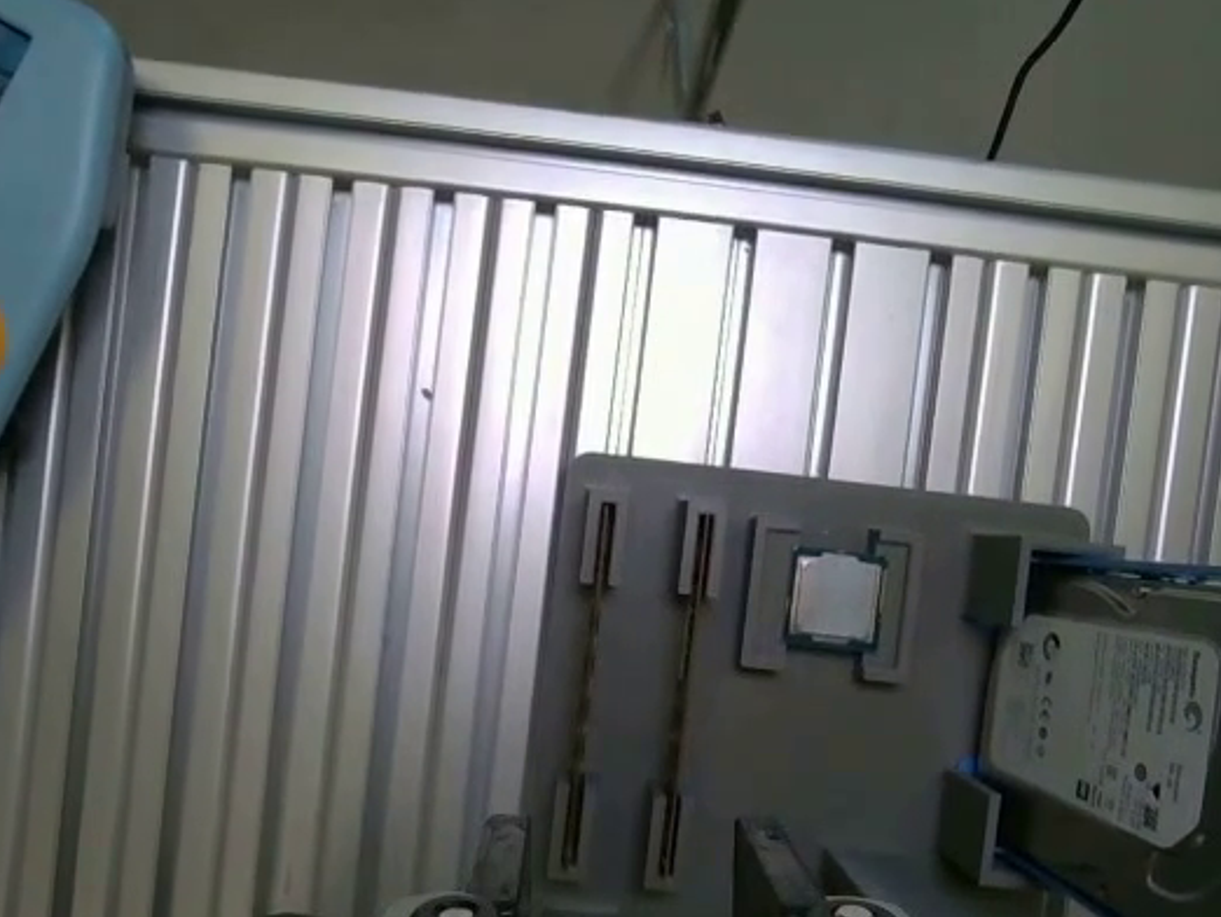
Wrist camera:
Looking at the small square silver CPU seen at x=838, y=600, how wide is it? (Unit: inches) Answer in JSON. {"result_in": 1.3}
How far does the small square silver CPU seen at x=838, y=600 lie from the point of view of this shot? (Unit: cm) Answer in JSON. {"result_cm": 34.6}
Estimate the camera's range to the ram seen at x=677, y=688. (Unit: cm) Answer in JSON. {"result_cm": 35.7}
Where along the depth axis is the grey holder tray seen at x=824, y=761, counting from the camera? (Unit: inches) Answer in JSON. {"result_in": 14.1}
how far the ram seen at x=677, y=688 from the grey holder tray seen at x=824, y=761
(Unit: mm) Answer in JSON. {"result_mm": 64}
